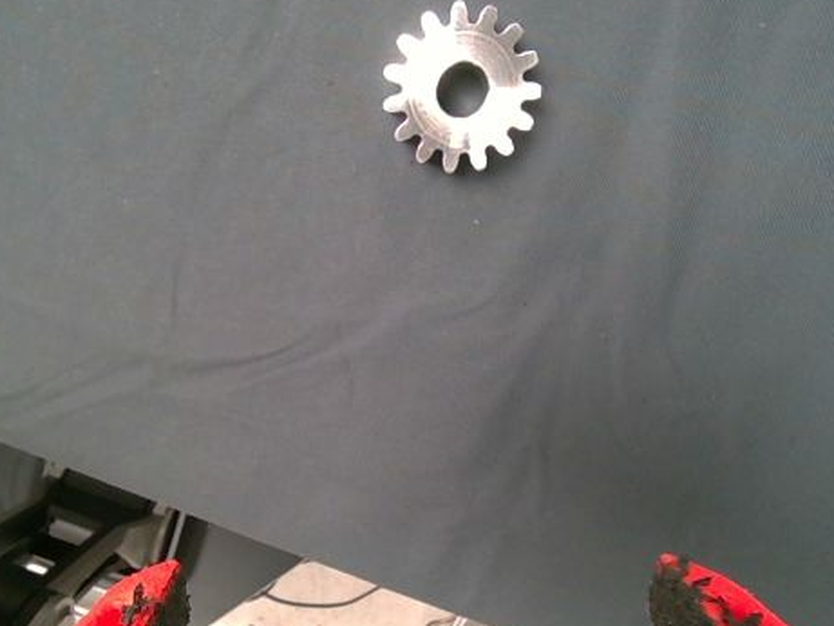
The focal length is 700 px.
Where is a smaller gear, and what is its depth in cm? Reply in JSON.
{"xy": [454, 44], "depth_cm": 23.2}
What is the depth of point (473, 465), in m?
0.297
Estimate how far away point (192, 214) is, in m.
0.270
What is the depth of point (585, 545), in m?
0.306
